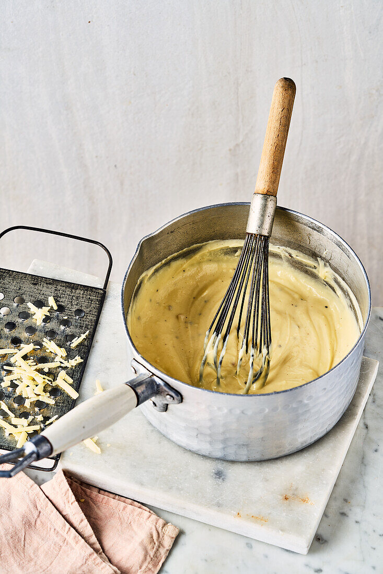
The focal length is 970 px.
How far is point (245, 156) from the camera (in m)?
1.01
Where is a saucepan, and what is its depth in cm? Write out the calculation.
Location: (251, 411)
Edge pixels: (247, 203), (253, 459)
Apparent size = √((253 − 247)² + (459 − 203)²) = 256 px
Physical size ≈ 19.1 cm
Depth = focal length × physical size ÷ apparent size = 970 × 19.1 ÷ 256 = 72.4 cm
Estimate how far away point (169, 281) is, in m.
0.85
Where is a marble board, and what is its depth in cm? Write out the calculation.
Location: (196, 476)
Edge pixels: (29, 270), (322, 511)
Apparent size = √((322 − 29)² + (511 − 270)²) = 379 px
Physical size ≈ 28.8 cm
Depth = focal length × physical size ÷ apparent size = 970 × 28.8 ÷ 379 = 73.7 cm
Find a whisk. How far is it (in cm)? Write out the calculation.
Location: (255, 259)
Edge pixels: (245, 392), (285, 78)
Apparent size = √((285 − 245)² + (392 − 78)²) = 317 px
Physical size ≈ 25.0 cm
Depth = focal length × physical size ÷ apparent size = 970 × 25.0 ÷ 317 = 76.5 cm
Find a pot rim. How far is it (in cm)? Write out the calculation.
Location: (236, 394)
Edge pixels: (124, 322), (369, 284)
Apparent size = √((369 − 124)² + (322 − 284)²) = 248 px
Physical size ≈ 17.2 cm
Depth = focal length × physical size ÷ apparent size = 970 × 17.2 ÷ 248 = 67.3 cm
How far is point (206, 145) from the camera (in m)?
1.01
